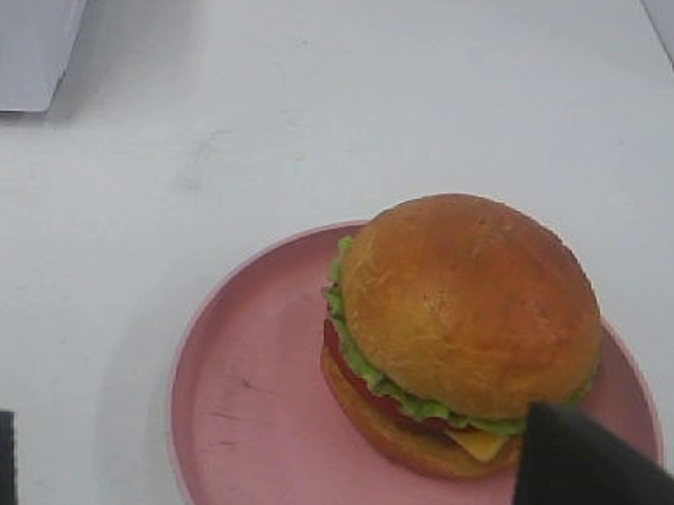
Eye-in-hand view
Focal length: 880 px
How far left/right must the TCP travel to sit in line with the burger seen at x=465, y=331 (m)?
0.075 m right
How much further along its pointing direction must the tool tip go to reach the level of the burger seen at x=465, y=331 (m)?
~0.183 m
